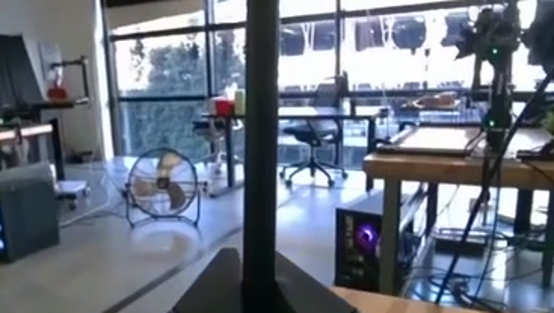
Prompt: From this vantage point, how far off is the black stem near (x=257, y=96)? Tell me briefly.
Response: Approximately 0.3 feet.

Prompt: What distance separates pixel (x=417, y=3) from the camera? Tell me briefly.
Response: About 15.3 feet.

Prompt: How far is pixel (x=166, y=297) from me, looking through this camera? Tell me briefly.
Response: 8.9 feet, roughly.

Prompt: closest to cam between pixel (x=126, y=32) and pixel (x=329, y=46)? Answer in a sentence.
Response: Pixel (x=329, y=46) is the nearer one.

